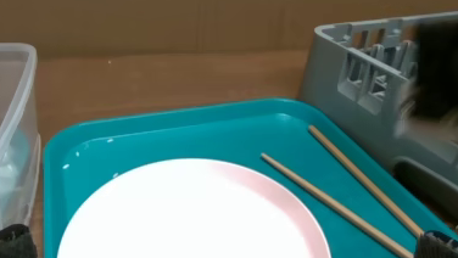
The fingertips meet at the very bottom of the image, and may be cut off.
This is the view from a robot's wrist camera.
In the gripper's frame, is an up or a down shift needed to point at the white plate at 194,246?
Down.
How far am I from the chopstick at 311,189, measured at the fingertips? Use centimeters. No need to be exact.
28 centimeters.
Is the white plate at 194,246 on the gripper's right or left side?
Left.
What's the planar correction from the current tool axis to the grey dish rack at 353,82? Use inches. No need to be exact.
Right 5 inches / down 4 inches.
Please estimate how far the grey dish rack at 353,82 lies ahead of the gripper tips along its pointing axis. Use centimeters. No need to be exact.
33 centimeters.
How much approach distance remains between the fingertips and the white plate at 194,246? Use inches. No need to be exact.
6 inches.
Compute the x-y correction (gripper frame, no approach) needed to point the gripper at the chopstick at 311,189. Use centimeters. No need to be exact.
Right 8 centimeters / down 15 centimeters.
